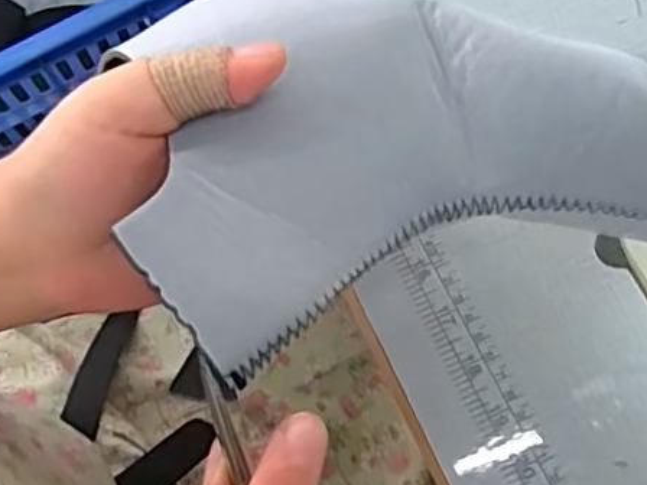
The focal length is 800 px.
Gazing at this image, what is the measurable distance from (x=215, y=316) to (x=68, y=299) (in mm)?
81

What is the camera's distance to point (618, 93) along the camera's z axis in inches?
9.60

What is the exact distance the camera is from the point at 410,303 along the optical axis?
389 mm

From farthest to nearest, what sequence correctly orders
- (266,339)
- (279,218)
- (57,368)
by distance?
(57,368) > (279,218) > (266,339)

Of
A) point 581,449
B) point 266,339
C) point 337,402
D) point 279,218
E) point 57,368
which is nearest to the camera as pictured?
point 266,339

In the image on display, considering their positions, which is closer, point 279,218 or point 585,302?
point 279,218

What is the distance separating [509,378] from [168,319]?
0.916 ft

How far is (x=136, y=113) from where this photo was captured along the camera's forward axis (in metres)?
0.236

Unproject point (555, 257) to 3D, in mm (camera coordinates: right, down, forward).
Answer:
(113, 7, 393)

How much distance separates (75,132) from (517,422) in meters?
0.241

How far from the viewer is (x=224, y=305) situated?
220 millimetres

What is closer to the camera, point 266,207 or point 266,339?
point 266,339

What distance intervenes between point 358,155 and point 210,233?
56 mm

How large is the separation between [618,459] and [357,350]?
0.261 m

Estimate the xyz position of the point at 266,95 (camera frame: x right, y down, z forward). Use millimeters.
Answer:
(-18, -46, 252)

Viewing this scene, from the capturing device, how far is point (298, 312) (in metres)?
0.228

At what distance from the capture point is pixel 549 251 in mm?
394

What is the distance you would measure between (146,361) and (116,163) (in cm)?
33.7

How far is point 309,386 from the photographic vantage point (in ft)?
1.914

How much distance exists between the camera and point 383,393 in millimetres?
599

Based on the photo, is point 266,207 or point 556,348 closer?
point 266,207

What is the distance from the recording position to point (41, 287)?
26.7 cm

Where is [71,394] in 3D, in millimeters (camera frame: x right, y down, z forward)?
(-156, 94, 496)
